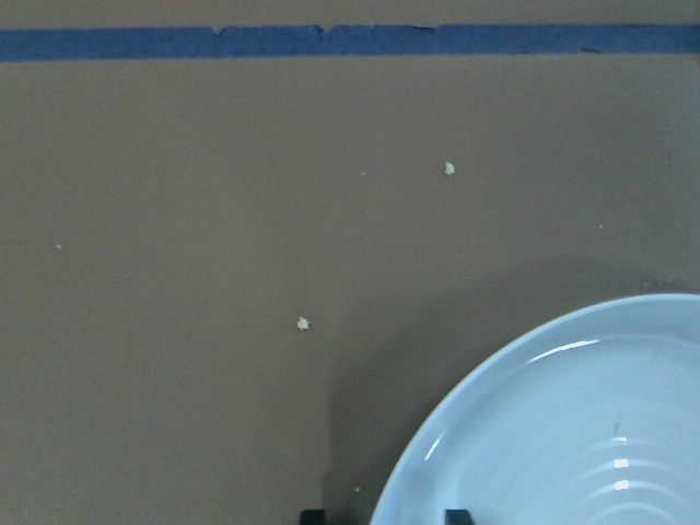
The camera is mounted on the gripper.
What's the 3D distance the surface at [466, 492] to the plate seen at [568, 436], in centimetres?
about 3.6 cm

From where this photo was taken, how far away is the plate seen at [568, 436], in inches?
about 6.1 in

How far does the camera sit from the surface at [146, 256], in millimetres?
about 156 mm

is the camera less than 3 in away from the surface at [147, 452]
no

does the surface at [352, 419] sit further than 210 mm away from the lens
no

